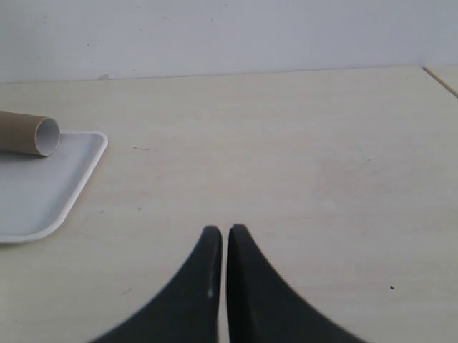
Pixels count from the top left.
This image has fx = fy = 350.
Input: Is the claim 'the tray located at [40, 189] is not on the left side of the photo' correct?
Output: no
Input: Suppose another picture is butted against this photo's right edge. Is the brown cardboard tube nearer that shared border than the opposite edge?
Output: no
